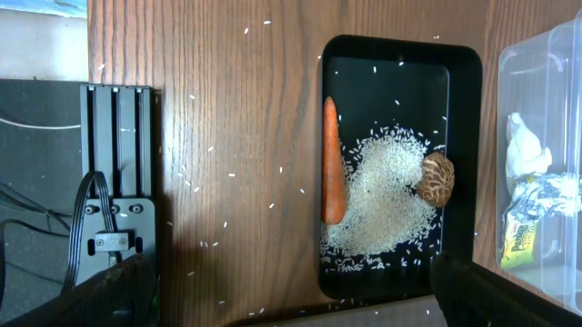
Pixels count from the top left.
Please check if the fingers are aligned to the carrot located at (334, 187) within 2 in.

No.

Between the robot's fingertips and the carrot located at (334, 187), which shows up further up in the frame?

The carrot located at (334, 187).

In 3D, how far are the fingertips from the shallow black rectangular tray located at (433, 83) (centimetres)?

Approx. 33.2 cm.

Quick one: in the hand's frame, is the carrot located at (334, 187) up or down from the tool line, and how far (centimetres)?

8.6 cm down.

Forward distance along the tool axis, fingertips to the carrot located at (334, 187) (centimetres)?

Approx. 19.6 cm.

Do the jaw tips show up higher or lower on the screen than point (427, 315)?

Higher.

